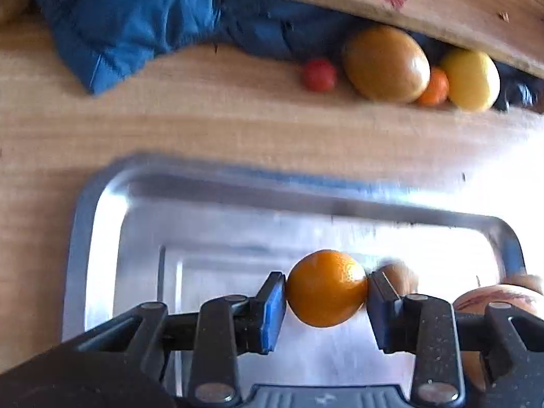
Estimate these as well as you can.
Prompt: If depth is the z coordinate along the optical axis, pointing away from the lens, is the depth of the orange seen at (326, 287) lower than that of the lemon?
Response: yes

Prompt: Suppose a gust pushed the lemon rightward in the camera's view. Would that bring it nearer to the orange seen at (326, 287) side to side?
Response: no

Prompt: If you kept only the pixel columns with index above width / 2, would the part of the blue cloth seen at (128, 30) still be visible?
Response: no

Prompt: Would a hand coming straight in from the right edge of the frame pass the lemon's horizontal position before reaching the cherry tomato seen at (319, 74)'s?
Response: yes

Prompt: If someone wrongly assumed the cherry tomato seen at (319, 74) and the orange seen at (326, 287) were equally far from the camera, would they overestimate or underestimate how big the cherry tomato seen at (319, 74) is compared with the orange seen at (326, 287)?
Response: underestimate

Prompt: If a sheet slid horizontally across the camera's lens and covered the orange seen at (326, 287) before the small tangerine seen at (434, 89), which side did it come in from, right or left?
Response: left

